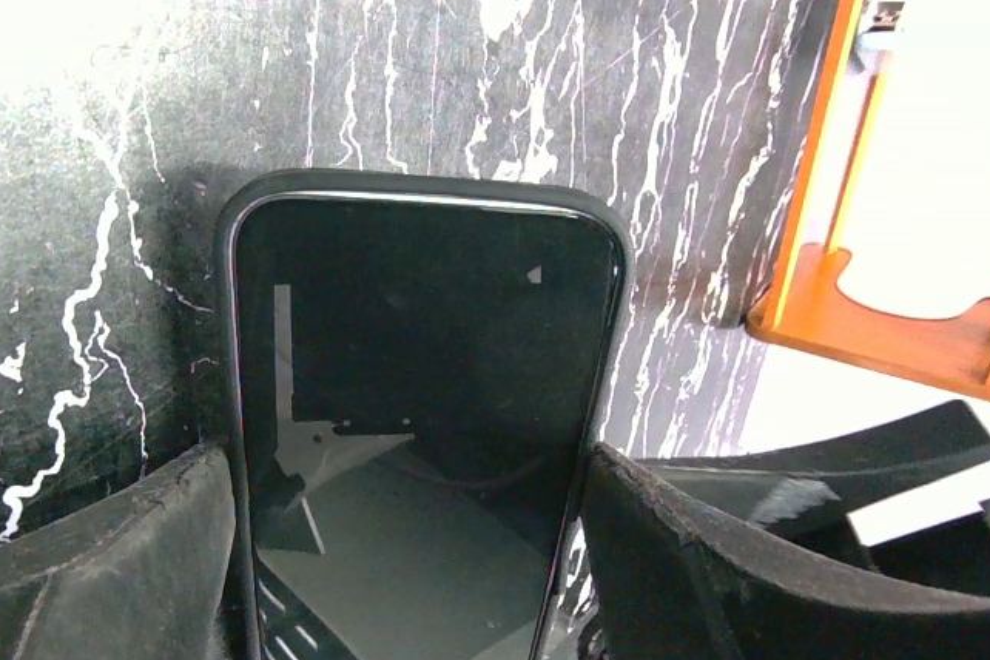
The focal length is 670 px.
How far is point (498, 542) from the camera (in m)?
0.146
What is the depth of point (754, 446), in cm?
69.6
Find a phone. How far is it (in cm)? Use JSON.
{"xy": [423, 290], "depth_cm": 11.9}
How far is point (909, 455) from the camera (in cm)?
21.8
